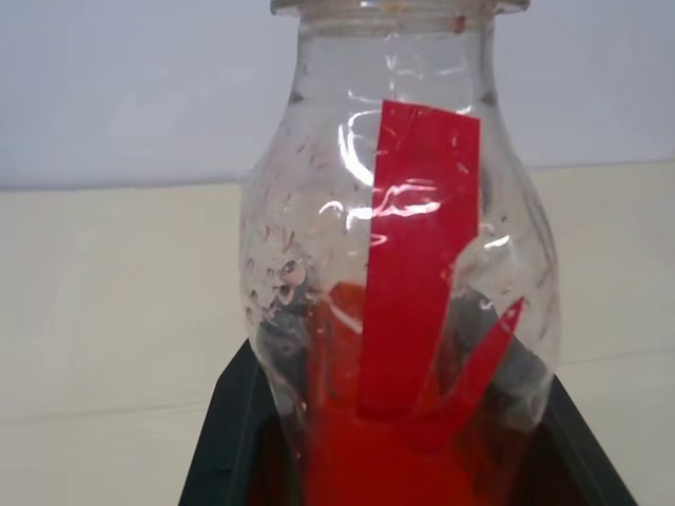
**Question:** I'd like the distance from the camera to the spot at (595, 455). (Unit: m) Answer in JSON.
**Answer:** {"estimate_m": 0.06}

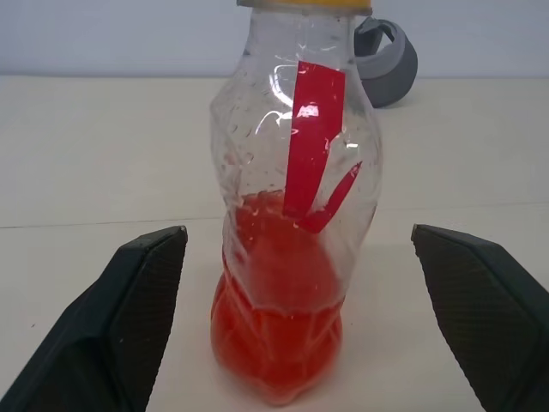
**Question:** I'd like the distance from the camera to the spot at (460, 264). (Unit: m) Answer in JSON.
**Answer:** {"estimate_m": 0.08}

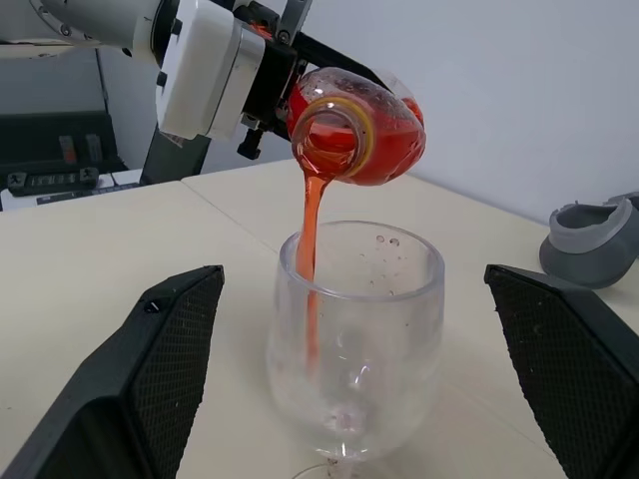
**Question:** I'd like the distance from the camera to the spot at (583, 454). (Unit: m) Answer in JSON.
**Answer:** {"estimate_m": 0.07}

